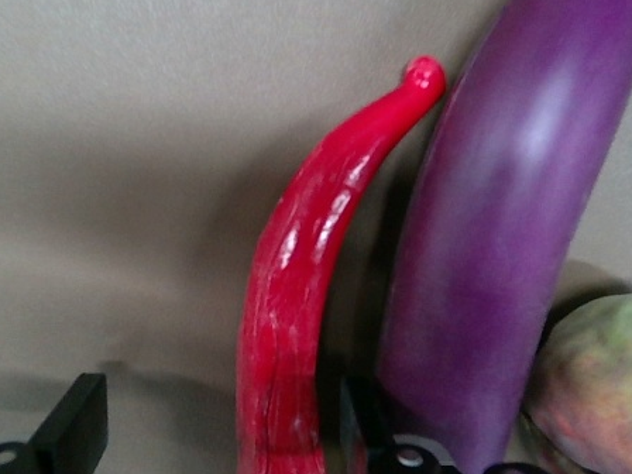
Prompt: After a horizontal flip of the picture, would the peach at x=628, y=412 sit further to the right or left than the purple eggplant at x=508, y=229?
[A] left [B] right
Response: [A]

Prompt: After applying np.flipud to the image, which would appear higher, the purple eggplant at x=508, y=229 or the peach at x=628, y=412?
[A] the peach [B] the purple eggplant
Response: [A]

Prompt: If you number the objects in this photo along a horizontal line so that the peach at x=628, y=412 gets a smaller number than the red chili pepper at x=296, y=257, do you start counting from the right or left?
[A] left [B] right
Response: [B]

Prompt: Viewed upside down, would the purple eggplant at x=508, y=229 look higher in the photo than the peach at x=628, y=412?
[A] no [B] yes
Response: [A]

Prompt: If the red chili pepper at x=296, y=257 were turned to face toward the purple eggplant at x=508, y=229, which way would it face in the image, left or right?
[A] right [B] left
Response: [A]

